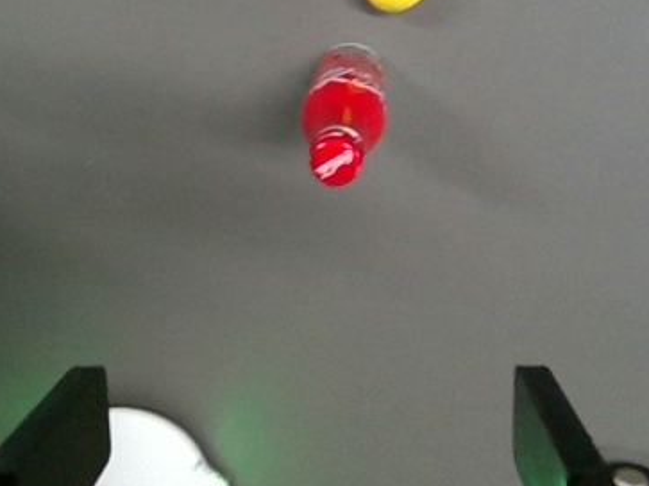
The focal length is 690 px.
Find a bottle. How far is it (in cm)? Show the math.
Location: (344, 108)
Opposite edges: (303, 116), (385, 116)
Apparent size = 385 - 303 = 82 px
Actual size ≈ 4.9 cm
Depth = focal length * actual size / apparent size = 690 * 4.9 / 82 = 41.2 cm
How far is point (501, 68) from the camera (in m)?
0.52
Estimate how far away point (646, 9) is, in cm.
50.2
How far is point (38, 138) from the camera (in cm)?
54.5
